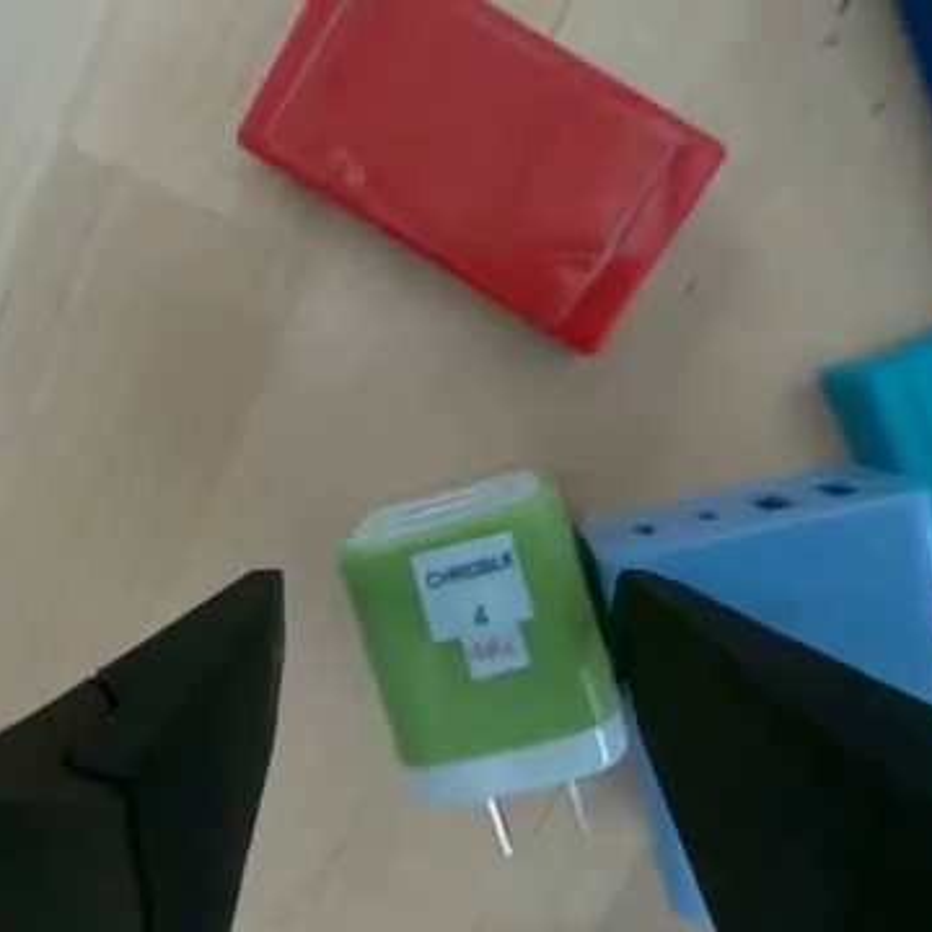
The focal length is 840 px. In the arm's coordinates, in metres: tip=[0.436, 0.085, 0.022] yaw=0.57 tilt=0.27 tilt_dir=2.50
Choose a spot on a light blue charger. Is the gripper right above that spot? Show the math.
Light blue charger: at (803, 596)
Spot straight below the gripper: (464, 605)
Error right in the image ~ 0.044 m
Error up in the image ~ 0.000 m
Image right, in the arm's axes = (cos(yaw), sin(yaw)) = (cos(0.57), sin(0.57)) = (0.842, 0.540)
Image up, in the arm's axes = (-sin(yaw), cos(yaw)) = (-0.540, 0.842)
Move = error right * image right + error up * image up = 0.044 * (0.842, 0.540) + 0.000 * (-0.540, 0.842) = (0.037, 0.024) m
Target = tip + move = (0.436, 0.085) + (0.037, 0.024) = (0.473, 0.109) m
Length of the move = sqrt(0.037**2 + 0.024**2) = 0.044 m
Lined up (within 0.02 m)? 0.044 >= 0.02, so no
